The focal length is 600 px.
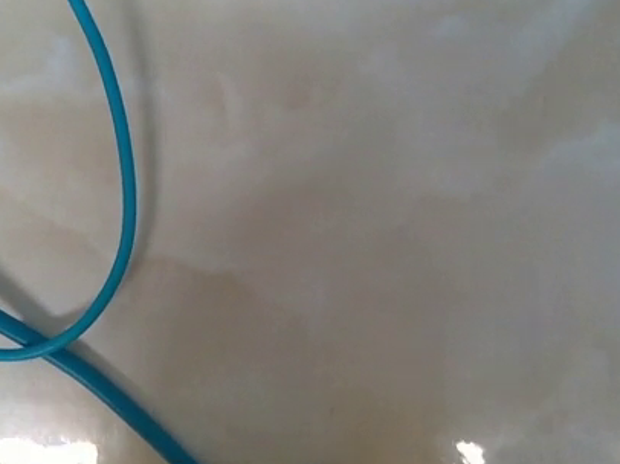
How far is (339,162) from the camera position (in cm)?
8.5

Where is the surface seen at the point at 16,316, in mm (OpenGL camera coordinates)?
(-44, -13, -85)

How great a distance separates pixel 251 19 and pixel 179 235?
1.22 inches

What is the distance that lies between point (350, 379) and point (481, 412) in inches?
0.79

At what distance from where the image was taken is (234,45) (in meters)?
0.082

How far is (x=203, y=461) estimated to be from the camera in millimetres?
89

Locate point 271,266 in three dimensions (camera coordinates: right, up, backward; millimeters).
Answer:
(-6, -5, -86)

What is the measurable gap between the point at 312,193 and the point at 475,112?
24 mm

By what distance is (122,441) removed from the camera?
0.290 ft

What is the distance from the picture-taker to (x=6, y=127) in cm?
8.2

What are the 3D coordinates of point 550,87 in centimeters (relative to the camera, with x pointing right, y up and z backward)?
(3.2, 1.9, -8.5)

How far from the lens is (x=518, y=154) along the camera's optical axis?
0.085 m

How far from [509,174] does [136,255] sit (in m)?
0.053

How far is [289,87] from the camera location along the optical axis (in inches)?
3.27

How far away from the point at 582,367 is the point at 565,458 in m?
0.014

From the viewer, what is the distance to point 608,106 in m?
0.085

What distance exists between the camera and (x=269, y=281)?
0.086 meters

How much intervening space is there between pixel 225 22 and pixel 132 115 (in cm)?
1.8
